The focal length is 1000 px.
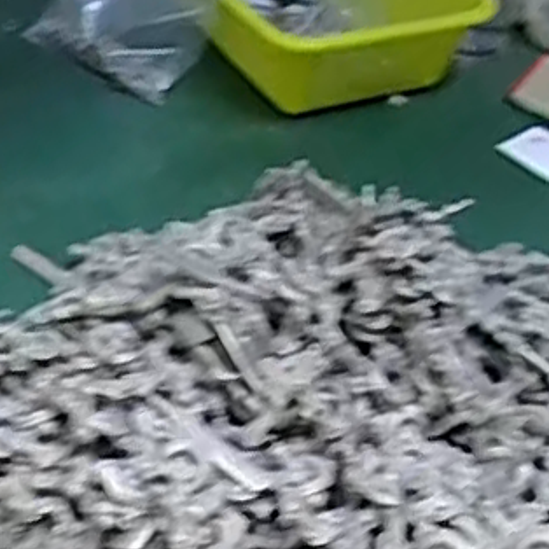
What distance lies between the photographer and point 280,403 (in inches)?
16.41

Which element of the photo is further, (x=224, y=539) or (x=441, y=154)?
(x=441, y=154)

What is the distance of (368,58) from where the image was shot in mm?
797

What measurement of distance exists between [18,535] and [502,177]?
1.603 feet

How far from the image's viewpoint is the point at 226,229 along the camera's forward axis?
0.479 meters

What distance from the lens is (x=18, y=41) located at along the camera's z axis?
809 mm

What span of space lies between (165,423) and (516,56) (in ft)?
1.944

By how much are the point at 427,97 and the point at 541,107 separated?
9.3cm

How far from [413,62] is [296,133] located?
0.401ft

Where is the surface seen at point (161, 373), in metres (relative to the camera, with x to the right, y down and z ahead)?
(-0.047, 0.041, 0.416)

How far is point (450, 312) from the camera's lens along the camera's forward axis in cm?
48.1

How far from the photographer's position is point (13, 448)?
0.388 meters

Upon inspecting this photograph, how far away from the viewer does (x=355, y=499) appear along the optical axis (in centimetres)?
40.9

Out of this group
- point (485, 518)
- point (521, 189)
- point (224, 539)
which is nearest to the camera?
point (224, 539)

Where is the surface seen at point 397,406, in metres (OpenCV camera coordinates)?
(0.053, 0.057, 0.427)

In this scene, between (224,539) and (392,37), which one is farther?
(392,37)

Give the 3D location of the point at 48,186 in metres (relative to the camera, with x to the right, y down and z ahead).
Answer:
(-0.152, -0.059, 0.673)

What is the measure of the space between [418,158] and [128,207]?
22.7 centimetres

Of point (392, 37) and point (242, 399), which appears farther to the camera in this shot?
point (392, 37)

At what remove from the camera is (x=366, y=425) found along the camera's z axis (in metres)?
0.423

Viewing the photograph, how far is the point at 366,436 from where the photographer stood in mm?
424

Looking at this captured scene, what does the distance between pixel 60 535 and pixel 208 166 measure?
369 millimetres

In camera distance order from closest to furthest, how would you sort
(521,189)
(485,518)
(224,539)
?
(224,539) < (485,518) < (521,189)
